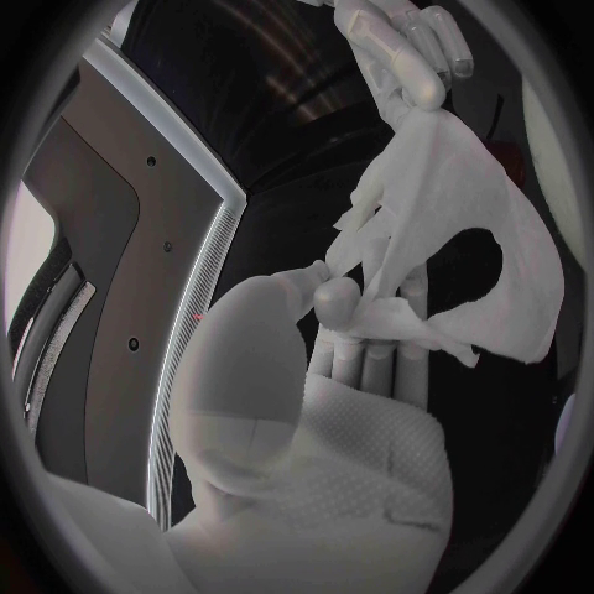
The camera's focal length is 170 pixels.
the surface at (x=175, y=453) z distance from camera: 30 inches.
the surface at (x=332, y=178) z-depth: 38 inches.
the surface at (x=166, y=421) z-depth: 30 inches.
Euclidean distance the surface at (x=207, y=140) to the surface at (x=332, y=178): 44 inches.
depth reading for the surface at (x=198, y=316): 42 inches.
